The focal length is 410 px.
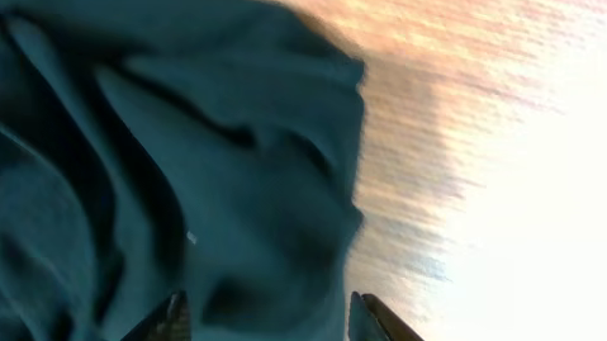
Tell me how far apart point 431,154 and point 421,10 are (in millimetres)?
46

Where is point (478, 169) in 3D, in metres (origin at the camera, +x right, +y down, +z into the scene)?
(0.058, -0.001, 0.140)

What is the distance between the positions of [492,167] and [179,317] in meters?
0.109

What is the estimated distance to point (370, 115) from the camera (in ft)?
0.454

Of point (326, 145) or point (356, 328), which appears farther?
point (326, 145)

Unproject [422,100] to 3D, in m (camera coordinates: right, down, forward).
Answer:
(0.038, -0.022, 0.133)

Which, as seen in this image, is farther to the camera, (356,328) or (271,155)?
(271,155)

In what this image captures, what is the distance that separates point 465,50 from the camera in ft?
0.409

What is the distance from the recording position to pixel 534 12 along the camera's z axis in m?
0.118

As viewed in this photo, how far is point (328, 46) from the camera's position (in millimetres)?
130

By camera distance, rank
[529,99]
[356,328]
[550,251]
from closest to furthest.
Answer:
[356,328] < [529,99] < [550,251]

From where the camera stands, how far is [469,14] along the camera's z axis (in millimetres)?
120

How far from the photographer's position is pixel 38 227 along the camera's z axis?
15.3 centimetres

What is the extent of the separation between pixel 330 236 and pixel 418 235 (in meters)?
0.036

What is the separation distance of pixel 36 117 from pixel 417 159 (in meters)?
0.134

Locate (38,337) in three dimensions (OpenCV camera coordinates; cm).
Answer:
(-11.1, 7.0, 16.6)

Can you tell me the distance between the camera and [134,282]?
0.150m

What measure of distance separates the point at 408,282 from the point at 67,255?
0.437 ft

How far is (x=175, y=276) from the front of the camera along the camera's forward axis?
15.1 cm

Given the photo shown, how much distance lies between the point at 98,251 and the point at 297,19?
10.9 cm

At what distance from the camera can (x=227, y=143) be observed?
13.3 cm

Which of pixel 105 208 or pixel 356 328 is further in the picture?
pixel 105 208

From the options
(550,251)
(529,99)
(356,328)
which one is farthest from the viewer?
(550,251)
